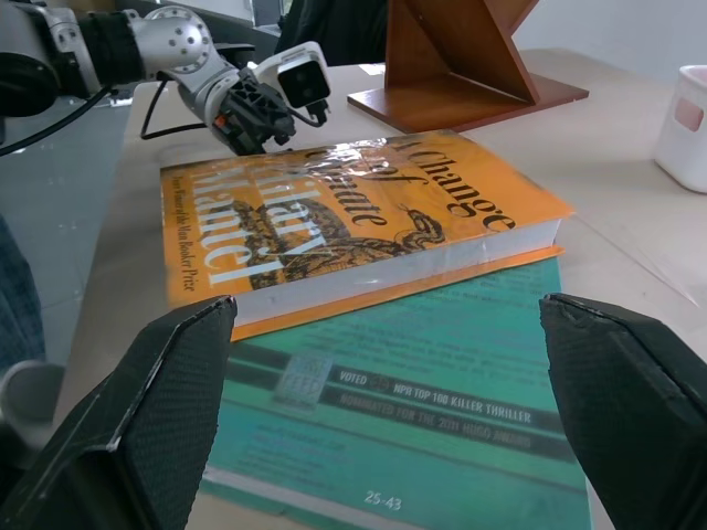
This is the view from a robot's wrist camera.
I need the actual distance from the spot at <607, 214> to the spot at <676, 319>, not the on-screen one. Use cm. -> approx. 10.8cm
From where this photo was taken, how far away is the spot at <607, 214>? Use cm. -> approx. 34.3cm
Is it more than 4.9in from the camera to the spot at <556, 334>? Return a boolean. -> false
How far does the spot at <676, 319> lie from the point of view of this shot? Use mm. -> approx. 264mm
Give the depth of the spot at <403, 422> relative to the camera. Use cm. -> approx. 20.4cm
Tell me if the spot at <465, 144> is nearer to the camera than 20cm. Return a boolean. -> false
